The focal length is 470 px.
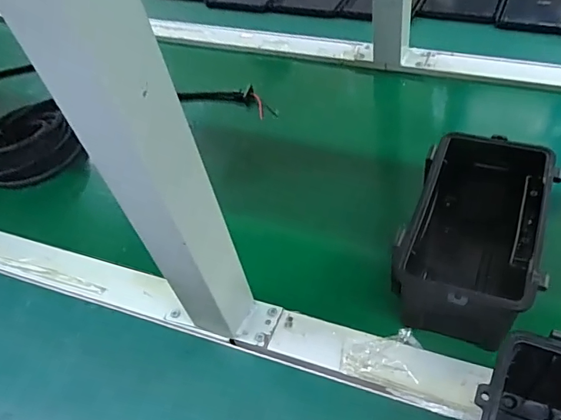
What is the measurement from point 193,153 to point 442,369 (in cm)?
24.0

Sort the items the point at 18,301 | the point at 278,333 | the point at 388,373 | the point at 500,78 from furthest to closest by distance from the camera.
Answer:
the point at 500,78
the point at 18,301
the point at 278,333
the point at 388,373

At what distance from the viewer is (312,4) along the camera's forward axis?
78.1 cm

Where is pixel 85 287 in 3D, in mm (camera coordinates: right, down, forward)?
(-179, 74, 461)

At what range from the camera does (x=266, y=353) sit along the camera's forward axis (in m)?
0.39

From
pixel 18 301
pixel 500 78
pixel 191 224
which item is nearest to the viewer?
pixel 191 224

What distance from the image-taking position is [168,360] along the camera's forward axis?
397 millimetres

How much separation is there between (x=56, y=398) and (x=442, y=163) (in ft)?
1.24

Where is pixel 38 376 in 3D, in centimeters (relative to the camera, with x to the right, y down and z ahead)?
(-19.9, 14.1, 41.0)

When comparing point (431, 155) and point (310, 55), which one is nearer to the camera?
point (431, 155)

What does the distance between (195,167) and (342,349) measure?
0.18m

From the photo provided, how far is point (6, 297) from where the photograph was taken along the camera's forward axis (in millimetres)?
467

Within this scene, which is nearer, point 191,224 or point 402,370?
point 191,224

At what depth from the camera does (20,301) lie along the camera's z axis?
465mm

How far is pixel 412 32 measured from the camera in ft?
2.19

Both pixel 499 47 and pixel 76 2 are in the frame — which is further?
pixel 499 47

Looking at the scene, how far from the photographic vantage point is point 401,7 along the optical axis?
0.59 metres

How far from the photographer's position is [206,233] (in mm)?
323

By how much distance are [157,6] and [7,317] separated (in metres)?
0.59

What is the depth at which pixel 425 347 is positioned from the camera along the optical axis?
366 mm

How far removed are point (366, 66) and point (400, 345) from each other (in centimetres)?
43.8

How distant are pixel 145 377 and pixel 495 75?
0.56 meters

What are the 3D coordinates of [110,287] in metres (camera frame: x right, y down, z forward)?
(-0.157, 0.075, 0.463)
